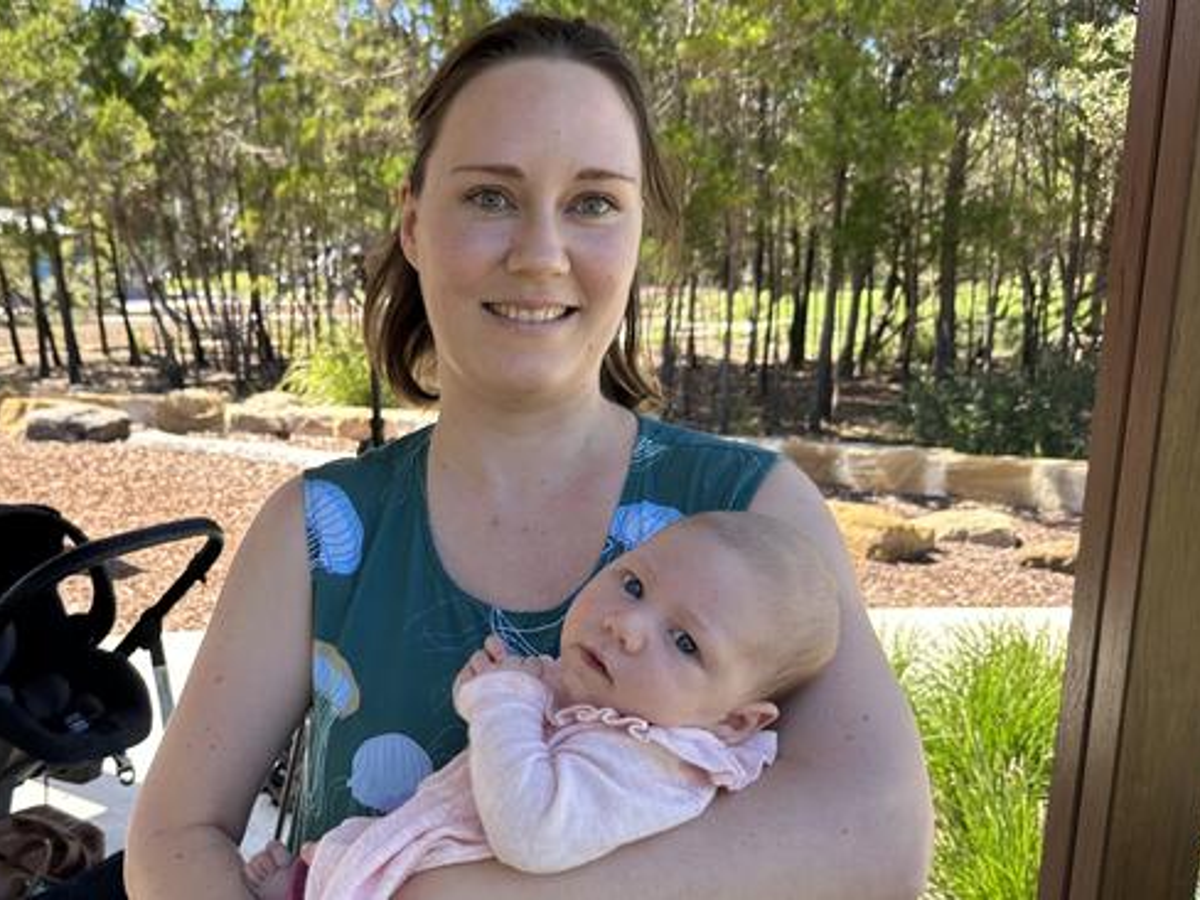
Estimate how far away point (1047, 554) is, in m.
6.324
